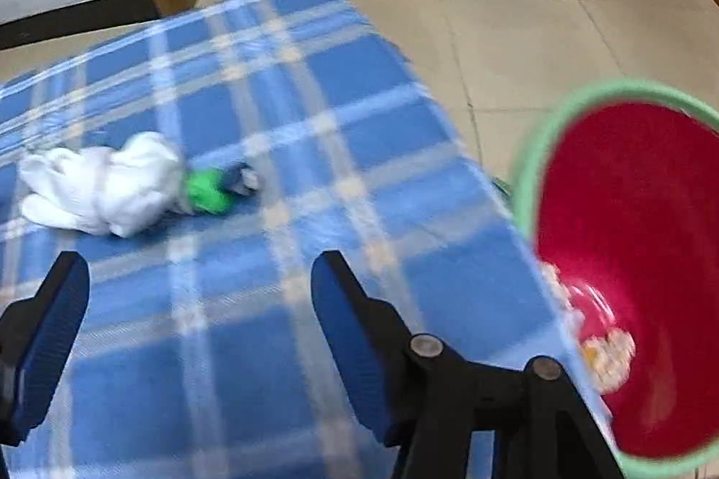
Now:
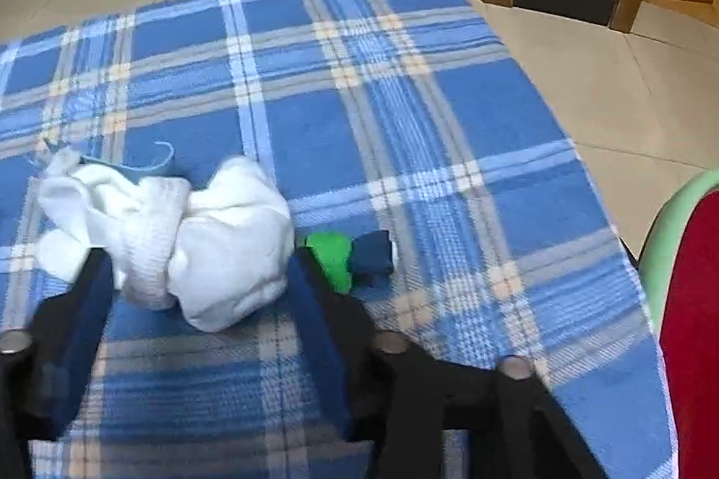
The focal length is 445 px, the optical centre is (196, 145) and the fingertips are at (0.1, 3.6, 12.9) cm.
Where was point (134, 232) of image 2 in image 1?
[76, 178]
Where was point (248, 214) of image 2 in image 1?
[147, 162]
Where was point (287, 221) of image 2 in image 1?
[177, 164]
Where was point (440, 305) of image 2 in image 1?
[297, 210]
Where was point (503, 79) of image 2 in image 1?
[361, 51]
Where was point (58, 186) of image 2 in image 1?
[31, 161]
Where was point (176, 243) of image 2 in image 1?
[99, 181]
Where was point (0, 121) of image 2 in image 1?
out of view
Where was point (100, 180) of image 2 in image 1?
[59, 156]
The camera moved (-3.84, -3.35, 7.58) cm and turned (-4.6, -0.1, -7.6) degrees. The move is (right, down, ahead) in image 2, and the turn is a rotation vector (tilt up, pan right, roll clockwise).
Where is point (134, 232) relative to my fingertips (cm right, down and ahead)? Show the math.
Same point in image 1: (76, 178)
Lens distortion: small
With the camera's turn undone = (76, 178) rotated by (4.6, 0.1, 7.6) degrees = (76, 126)
Disparity in y = 126 − 232 = -106 px
Pixels from centre = 126 − 145 = -19 px
Depth = (focal length × move down − pixels from centre × move ahead) ÷ disparity = (445 × (-3.35) − (-19) × 7.58) ÷ (-106) = (-1490.75 − (-144.02)) ÷ (-106) = -1346.73 ÷ (-106) = 12.7 cm
Right of the camera = (x − centre x) × depth ÷ focal length = (134 − 196) × 12.7 ÷ 445 = -1.8 cm
Down from the camera = (y − centre y) × depth ÷ focal length = (232 − 145) × 12.7 ÷ 445 = 2.5 cm
From the fingertips = (right, down, depth) − fingertips = (-1.8, 2.5, 12.7) − (0.1, 3.6, 12.9) = (-1.9, -1.1, -0.2) cm
If I closed now, would that point be between the fingertips? maybe
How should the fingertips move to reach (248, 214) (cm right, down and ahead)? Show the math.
Same point in image 1: (147, 162)
Lens distortion: small
With the camera's turn undone = (147, 162) rotated by (4.6, 0.1, 7.6) degrees = (148, 120)
Disparity in x = 148 − 248 = -100 px
Pixels from centre = 148 − 196 = -48 px
Depth = (focal length × move right − pixels from centre × move ahead) ÷ disparity = (445 × (-3.84) − (-48) × 7.58) ÷ (-100) = (-1708.8 − (-363.84)) ÷ (-100) = -1344.96 ÷ (-100) = 13.4 cm
Right of the camera = (x − centre x) × depth ÷ focal length = (248 − 196) × 13.4 ÷ 445 = 1.6 cm
Down from the camera = (y − centre y) × depth ÷ focal length = (214 − 145) × 13.4 ÷ 445 = 2.1 cm
From the fingertips = (right, down, depth) − fingertips = (1.6, 2.1, 13.4) − (0.1, 3.6, 12.9) = (1.5, -1.5, 0.5) cm
If I closed now, would that point be between the fingertips? maybe
